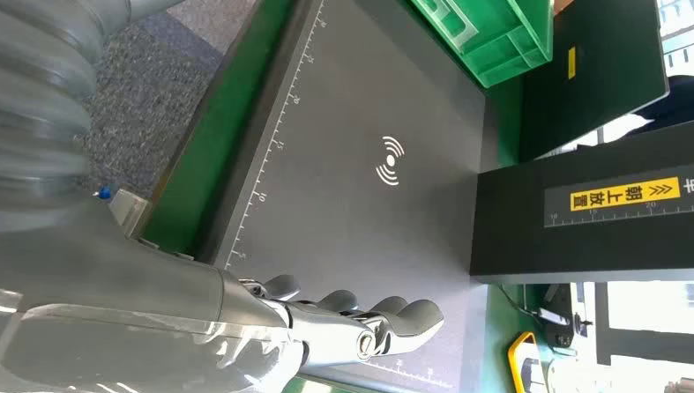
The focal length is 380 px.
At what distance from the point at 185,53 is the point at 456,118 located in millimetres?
899

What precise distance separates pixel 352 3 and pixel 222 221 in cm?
29.4

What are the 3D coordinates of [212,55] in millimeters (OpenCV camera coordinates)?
(-412, -432, 1154)

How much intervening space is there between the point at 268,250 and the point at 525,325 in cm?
50.4

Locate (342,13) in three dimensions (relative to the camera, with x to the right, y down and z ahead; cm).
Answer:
(-0.5, -20.0, 41.6)

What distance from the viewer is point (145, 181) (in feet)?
3.20

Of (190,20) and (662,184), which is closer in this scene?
(662,184)

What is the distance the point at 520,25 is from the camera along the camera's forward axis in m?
0.55

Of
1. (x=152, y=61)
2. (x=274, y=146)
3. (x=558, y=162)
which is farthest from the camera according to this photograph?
(x=152, y=61)

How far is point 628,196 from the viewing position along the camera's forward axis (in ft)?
1.26

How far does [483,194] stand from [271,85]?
1.054ft

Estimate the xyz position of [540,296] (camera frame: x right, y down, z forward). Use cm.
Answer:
(32.1, 16.7, 63.0)

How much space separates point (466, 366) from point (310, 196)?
29.1 centimetres

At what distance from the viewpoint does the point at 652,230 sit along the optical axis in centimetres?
35.7

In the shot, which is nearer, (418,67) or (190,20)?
(418,67)

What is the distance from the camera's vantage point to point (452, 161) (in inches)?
19.81

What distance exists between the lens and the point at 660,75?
0.52 meters

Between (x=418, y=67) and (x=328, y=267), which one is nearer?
(x=328, y=267)

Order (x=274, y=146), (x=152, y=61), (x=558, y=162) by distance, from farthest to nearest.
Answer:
(x=152, y=61) > (x=558, y=162) > (x=274, y=146)

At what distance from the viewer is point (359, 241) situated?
37.1 centimetres

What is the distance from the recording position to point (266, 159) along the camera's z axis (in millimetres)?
320

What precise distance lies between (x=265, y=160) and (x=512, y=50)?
46.7 cm

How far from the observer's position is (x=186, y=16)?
1.12 meters
